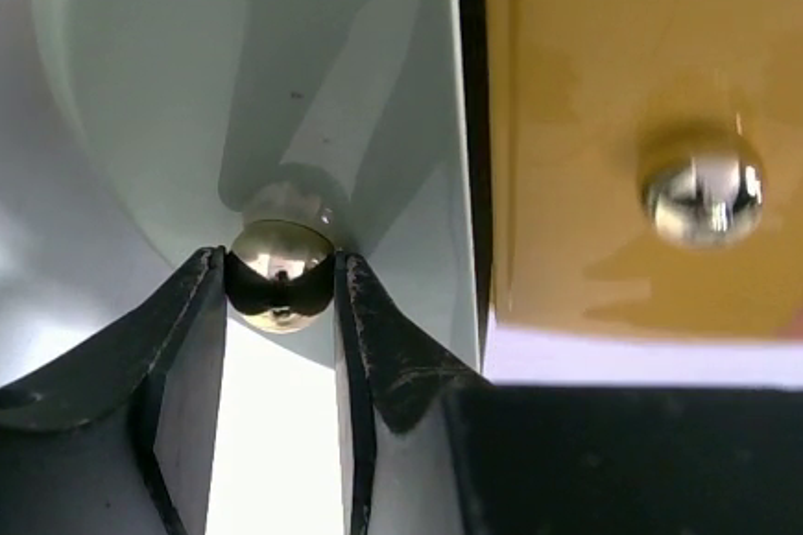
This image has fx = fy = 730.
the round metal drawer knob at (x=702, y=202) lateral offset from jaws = 0.08 metres to the right
